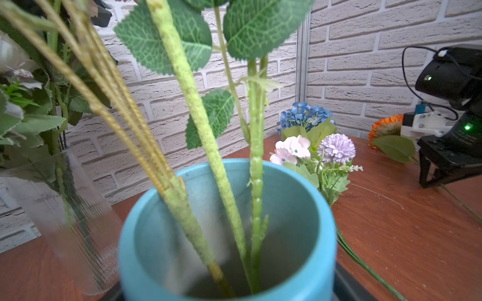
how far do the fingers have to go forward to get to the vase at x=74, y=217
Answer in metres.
0.100 metres.
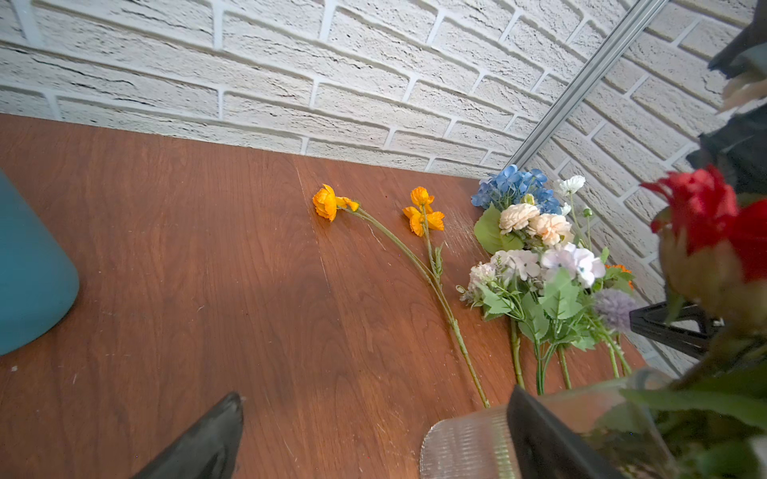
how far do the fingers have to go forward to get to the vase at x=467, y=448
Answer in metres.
0.069 metres.
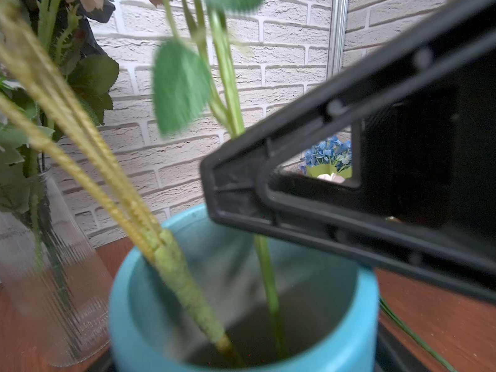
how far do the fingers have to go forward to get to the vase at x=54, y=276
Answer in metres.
0.092 metres.
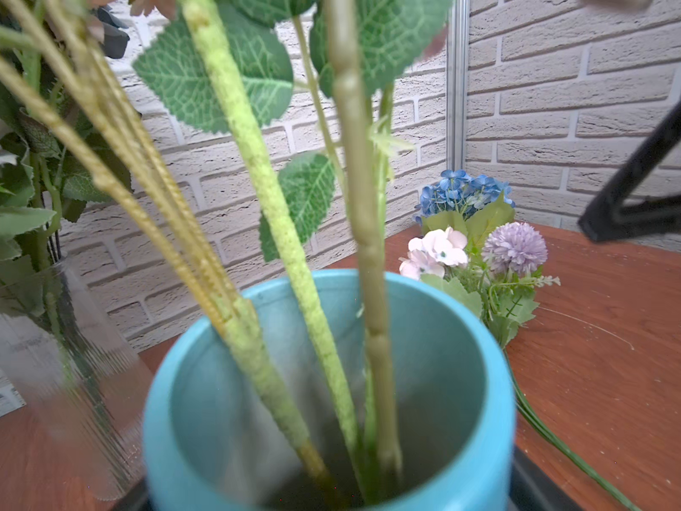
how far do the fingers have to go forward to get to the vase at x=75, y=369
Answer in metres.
0.106 metres.
